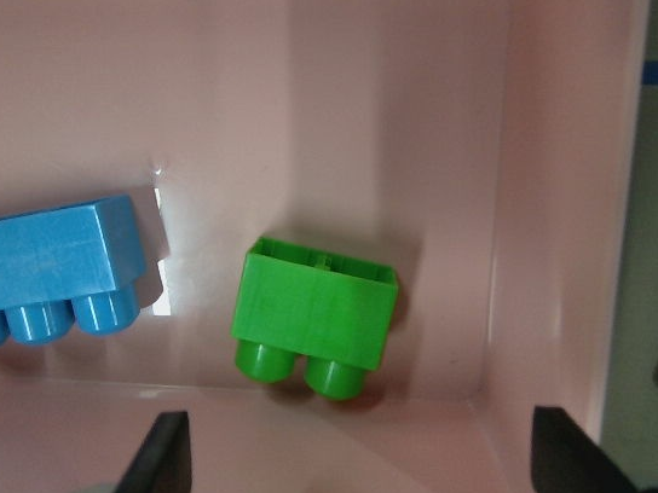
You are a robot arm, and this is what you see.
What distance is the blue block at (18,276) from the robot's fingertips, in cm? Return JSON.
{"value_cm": 16.0}

